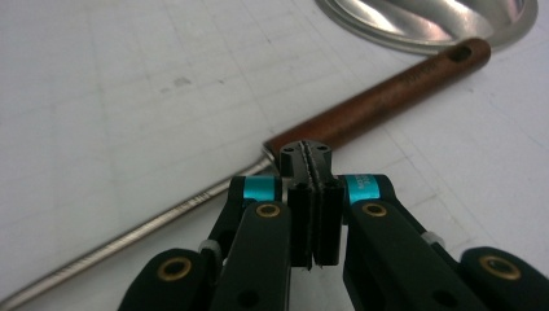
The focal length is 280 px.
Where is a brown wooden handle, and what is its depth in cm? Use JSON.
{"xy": [332, 127], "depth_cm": 11.8}
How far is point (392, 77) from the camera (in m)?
0.135
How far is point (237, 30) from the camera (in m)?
0.167
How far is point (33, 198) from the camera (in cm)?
11.5
